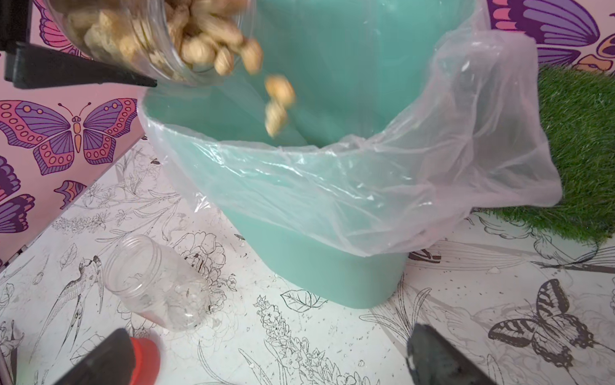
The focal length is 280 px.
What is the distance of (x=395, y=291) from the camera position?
0.349 meters

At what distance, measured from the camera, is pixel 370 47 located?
29.1 centimetres

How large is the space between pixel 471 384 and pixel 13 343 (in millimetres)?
616

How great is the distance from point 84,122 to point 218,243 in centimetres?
46.5

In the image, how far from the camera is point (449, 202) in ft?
0.444

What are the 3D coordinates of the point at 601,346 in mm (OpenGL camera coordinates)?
(258, -127, -296)

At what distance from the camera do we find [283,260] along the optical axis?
1.035 ft

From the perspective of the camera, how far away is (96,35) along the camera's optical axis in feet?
0.474

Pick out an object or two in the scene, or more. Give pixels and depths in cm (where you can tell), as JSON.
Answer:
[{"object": "open jar", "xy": [135, 9], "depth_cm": 13.5}, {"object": "teal bin", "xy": [310, 253]}]

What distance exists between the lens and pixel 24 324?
0.408 m

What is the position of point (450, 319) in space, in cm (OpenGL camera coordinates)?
(14.7, -12.3, -32.5)

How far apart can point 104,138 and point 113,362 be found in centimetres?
73.5

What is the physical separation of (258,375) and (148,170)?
17.25 inches

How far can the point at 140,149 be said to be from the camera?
613 mm

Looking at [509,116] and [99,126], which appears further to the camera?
[99,126]

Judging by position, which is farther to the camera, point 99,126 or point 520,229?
point 99,126

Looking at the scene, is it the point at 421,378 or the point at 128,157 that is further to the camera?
the point at 128,157

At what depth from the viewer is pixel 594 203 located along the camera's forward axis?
33.1 cm
